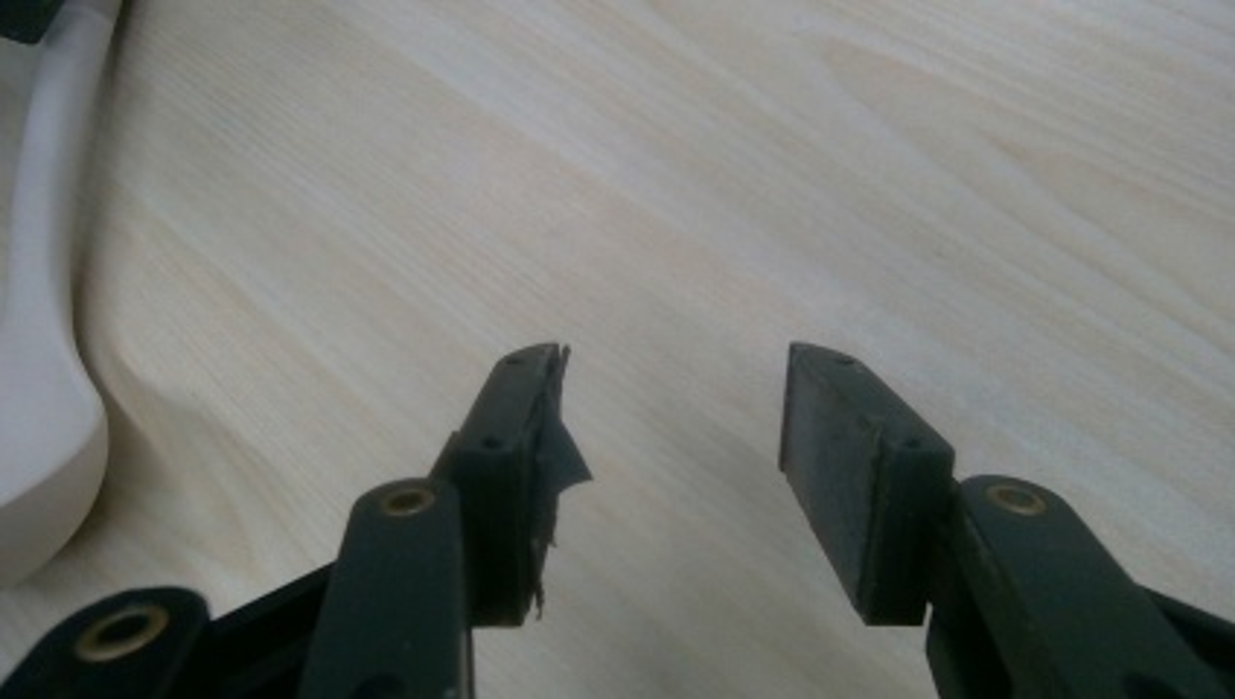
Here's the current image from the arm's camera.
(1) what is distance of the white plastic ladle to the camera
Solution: 164 millimetres
